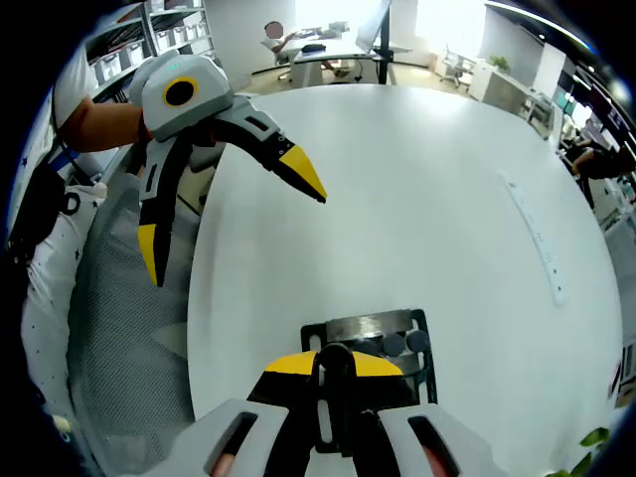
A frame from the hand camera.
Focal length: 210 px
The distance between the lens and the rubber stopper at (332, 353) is 11.8 cm.
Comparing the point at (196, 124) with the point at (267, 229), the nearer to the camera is the point at (196, 124).
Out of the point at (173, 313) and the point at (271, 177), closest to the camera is the point at (173, 313).
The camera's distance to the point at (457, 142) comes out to 35.5 cm.
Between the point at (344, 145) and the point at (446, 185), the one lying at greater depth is the point at (344, 145).
